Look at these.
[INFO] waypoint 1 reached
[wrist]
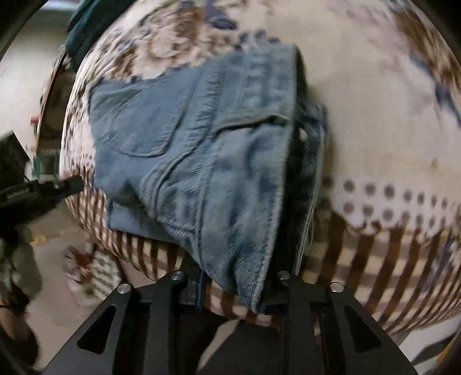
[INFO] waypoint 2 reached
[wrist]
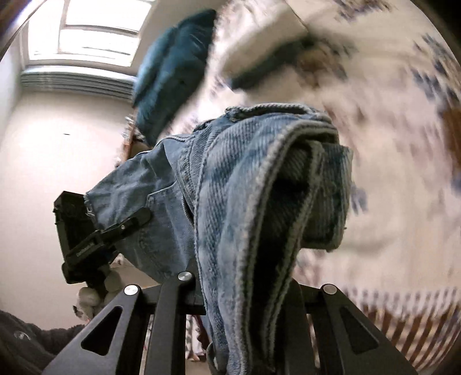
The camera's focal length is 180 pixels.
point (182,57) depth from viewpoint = 68 cm
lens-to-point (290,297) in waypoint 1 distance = 6 cm
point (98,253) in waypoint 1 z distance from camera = 124 cm
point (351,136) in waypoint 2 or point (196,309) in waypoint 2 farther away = point (351,136) in waypoint 2
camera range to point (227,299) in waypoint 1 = 16 cm
